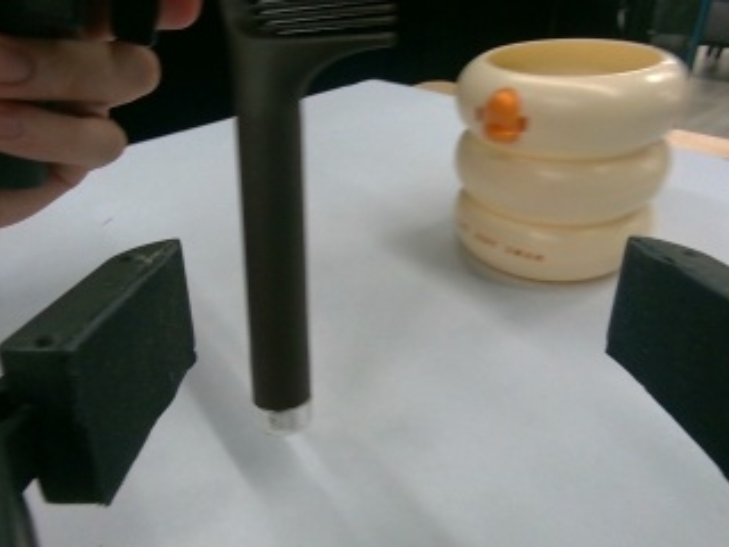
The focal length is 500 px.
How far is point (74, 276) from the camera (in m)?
0.29
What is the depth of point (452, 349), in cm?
22.0
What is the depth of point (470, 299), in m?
0.25
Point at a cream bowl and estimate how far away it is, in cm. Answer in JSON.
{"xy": [570, 99], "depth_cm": 19.9}
